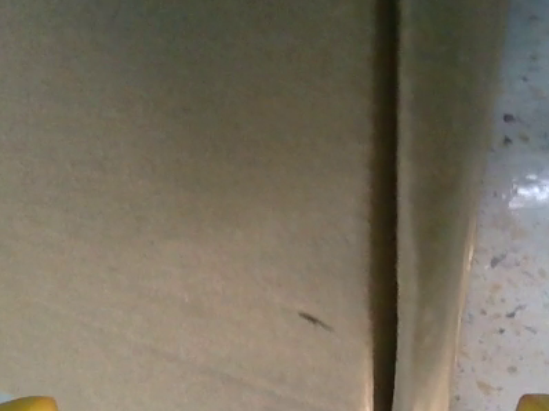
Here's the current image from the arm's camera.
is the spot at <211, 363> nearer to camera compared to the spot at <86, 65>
No
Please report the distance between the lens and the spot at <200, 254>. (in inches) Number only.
4.1
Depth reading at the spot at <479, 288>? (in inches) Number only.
5.6
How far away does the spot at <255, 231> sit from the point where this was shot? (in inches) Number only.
3.6
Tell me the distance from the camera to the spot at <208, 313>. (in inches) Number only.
4.4
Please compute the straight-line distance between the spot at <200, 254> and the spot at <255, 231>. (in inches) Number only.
0.6
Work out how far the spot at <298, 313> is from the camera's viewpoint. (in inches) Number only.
3.9
